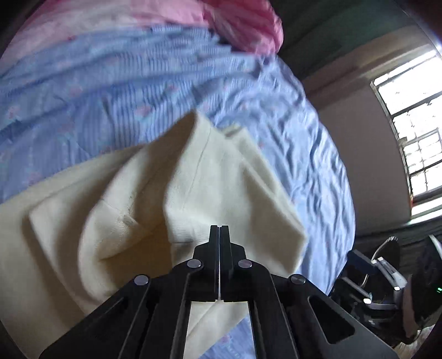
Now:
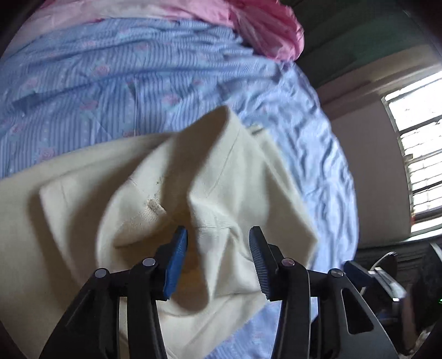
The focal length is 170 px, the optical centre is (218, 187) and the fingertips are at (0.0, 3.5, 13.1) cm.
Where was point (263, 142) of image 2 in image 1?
[240, 142]
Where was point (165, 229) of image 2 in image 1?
[143, 241]
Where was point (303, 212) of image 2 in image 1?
[288, 209]
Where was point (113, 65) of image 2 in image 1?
[85, 84]
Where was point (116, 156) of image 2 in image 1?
[92, 175]
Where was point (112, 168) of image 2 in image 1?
[89, 187]
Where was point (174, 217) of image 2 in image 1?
[150, 229]
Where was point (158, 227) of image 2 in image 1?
[135, 240]
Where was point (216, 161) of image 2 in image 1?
[187, 170]
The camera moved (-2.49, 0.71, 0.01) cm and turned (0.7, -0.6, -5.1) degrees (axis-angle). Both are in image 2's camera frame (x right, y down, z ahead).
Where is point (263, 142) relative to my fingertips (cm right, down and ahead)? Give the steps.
In image 1: (240, 142)
Lens distortion: too large to triangulate
Estimated depth ≈ 22.6 cm
Right of the camera ≈ 6.3 cm
Down from the camera ≈ -6.3 cm
Offset = (right, down, depth) − fingertips = (6.3, -6.3, 22.6) − (0.0, 3.5, 13.1) = (6.3, -9.8, 9.5) cm
Between the fingers? no
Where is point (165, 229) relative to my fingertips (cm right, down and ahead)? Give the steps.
In image 1: (143, 241)
Lens distortion: too large to triangulate
Estimated depth ≈ 12.8 cm
Right of the camera ≈ -4.2 cm
Down from the camera ≈ 3.3 cm
Offset = (right, down, depth) − fingertips = (-4.2, 3.3, 12.8) − (0.0, 3.5, 13.1) = (-4.2, -0.2, -0.3) cm
Between the fingers? maybe
